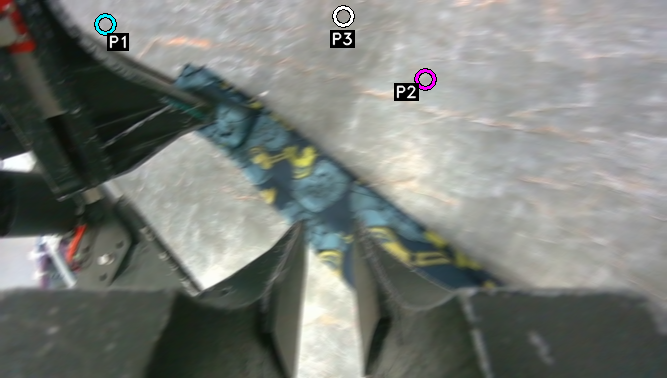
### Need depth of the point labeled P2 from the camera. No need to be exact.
20 centimetres.

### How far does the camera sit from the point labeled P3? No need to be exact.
23 centimetres.

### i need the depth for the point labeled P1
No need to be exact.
37 centimetres.

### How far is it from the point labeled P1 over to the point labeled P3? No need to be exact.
29 centimetres.

